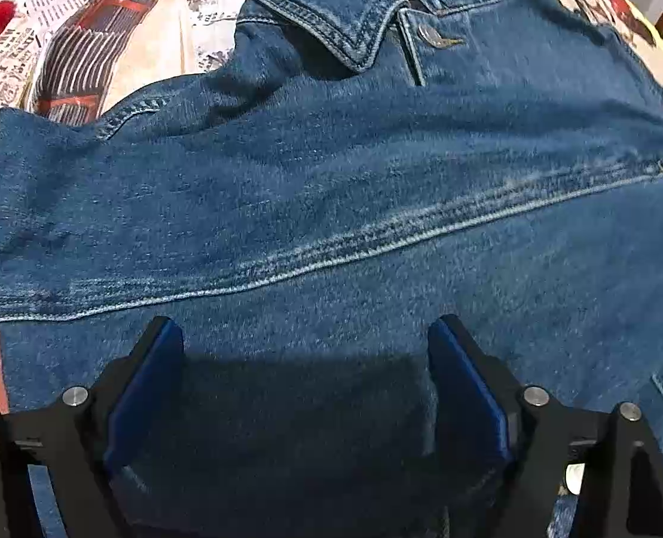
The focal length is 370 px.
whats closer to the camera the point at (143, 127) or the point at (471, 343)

That's the point at (471, 343).

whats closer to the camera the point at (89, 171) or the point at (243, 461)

That's the point at (243, 461).

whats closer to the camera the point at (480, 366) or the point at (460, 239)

That's the point at (480, 366).

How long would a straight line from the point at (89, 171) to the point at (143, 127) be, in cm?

About 3.7 cm apart.

